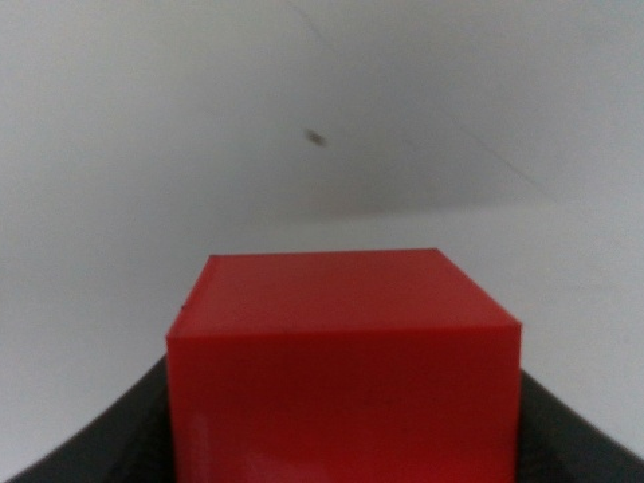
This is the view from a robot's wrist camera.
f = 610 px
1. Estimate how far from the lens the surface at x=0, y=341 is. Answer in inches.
About 7.3 inches
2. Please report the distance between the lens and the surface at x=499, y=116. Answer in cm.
About 18.7 centimetres
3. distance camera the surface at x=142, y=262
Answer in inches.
About 7.3 inches
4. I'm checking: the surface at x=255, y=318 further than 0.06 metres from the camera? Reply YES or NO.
YES
